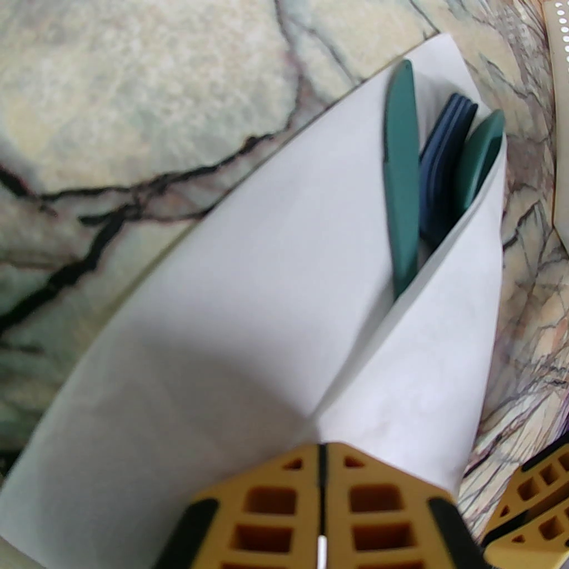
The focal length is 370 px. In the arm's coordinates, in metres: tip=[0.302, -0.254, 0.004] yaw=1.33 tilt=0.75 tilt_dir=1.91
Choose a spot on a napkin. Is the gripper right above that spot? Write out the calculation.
Napkin: at (222, 333)
Where the gripper would land: (304, 444)
Gap right in the image ≈ -0.023 m
Gap up in the image ≈ 0.035 m
Image right, in the arm's axes = (cos(yaw), sin(yaw)) = (cos(1.33), sin(1.33)) = (0.238, 0.971)
Image up, in the arm's axes = (-sin(yaw), cos(yaw)) = (-0.971, 0.238)
Move = gap right × image right + gap up × image up = -0.023 × (0.238, 0.971) + 0.035 × (-0.971, 0.238) = (-0.039, -0.014) m
Target = tip + move = (0.302, -0.254) + (-0.039, -0.014) = (0.263, -0.268) m
Distance to move = √((-0.039)² + (-0.014)²) = 0.041 m
Lined up (within 0.02 m)? 0.041 ≥ 0.02, so no
